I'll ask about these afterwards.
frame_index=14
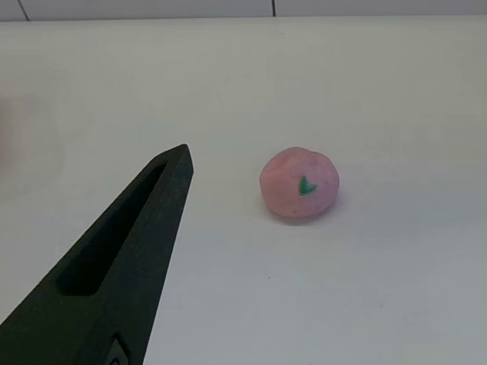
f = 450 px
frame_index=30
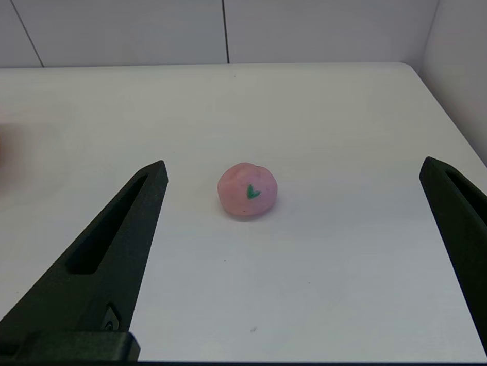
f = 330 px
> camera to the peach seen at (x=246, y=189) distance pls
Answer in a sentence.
From the lens, the peach seen at (x=246, y=189) is about 32.5 centimetres away.
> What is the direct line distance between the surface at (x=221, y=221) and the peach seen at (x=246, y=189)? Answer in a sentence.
A string stretched from the surface at (x=221, y=221) to the peach seen at (x=246, y=189) would measure 4.8 centimetres.
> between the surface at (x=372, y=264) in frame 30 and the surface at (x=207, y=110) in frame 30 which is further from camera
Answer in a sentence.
From the camera's viewpoint, the farther of the surface at (x=372, y=264) in frame 30 and the surface at (x=207, y=110) in frame 30 is the surface at (x=207, y=110) in frame 30.
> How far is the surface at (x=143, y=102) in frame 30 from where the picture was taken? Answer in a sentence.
The surface at (x=143, y=102) in frame 30 is at a depth of 57.1 centimetres.
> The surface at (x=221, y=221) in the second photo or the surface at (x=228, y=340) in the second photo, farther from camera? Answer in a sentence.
Of the surface at (x=221, y=221) in the second photo and the surface at (x=228, y=340) in the second photo, the one farther from the camera is the surface at (x=221, y=221) in the second photo.
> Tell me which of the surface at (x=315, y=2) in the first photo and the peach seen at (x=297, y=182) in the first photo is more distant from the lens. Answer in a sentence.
Checking the surface at (x=315, y=2) in the first photo against the peach seen at (x=297, y=182) in the first photo, the farther from the camera turns out to be the surface at (x=315, y=2) in the first photo.
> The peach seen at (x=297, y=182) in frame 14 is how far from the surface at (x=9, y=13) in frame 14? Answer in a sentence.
Measured point to point, the surface at (x=9, y=13) in frame 14 and the peach seen at (x=297, y=182) in frame 14 are 64.5 centimetres apart.
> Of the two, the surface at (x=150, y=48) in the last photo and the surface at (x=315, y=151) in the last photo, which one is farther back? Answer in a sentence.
Comparing the surface at (x=315, y=151) in the last photo and the surface at (x=150, y=48) in the last photo, the more distant object is the surface at (x=150, y=48) in the last photo.
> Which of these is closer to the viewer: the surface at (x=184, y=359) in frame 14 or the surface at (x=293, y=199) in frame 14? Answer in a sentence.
Of the surface at (x=184, y=359) in frame 14 and the surface at (x=293, y=199) in frame 14, nearest the camera position is the surface at (x=184, y=359) in frame 14.
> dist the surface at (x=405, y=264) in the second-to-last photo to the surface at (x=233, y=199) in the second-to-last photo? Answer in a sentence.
distance from the surface at (x=405, y=264) in the second-to-last photo to the surface at (x=233, y=199) in the second-to-last photo is roughly 15.1 centimetres
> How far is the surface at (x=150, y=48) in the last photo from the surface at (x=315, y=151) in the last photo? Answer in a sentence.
The estimated distance from the surface at (x=315, y=151) in the last photo to the surface at (x=150, y=48) in the last photo is 43.2 centimetres.
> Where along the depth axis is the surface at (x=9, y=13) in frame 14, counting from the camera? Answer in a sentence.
Looking through the camera, the surface at (x=9, y=13) in frame 14 is about 75.5 centimetres away.
